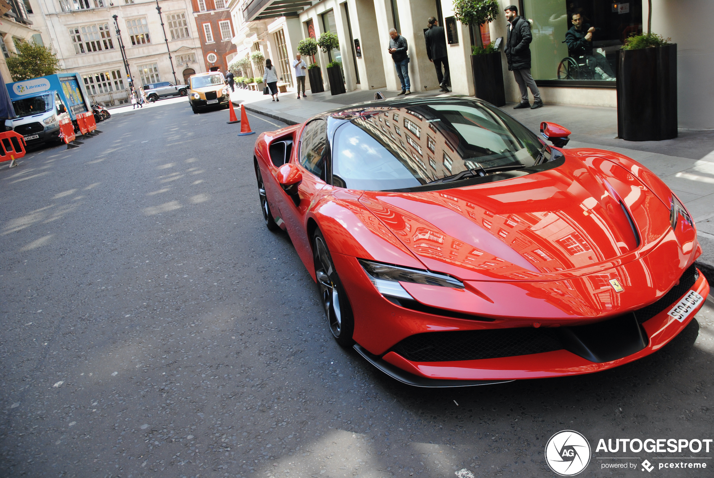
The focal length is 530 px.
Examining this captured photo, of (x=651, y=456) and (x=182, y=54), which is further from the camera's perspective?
(x=182, y=54)

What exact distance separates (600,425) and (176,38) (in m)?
76.8

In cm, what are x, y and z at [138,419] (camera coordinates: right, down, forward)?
(-113, 93, 272)

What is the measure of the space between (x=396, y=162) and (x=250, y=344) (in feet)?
4.81

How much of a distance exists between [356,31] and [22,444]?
20.0 metres

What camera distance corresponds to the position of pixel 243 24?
48156mm

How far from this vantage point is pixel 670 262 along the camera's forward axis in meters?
2.34

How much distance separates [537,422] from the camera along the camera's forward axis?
2.25 meters

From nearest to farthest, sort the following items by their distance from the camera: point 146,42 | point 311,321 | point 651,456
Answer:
point 651,456, point 311,321, point 146,42

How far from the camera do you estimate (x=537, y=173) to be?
120 inches

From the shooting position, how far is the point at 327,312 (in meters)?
3.22

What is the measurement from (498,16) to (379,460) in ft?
36.1

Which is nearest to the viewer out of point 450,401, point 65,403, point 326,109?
point 450,401

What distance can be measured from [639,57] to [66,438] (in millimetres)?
6829

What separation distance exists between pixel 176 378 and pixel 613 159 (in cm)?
302

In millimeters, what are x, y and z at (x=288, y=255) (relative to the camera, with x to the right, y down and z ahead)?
(-624, 146, 4816)

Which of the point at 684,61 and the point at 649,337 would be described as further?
the point at 684,61

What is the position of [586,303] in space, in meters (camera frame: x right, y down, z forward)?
(0.91, 0.25, 2.09)

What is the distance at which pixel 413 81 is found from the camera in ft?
53.8

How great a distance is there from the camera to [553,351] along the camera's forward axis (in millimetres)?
2176

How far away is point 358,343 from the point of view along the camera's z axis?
2.71 metres

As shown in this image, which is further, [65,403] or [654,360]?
[65,403]

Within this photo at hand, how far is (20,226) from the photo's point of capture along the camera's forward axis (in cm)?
741
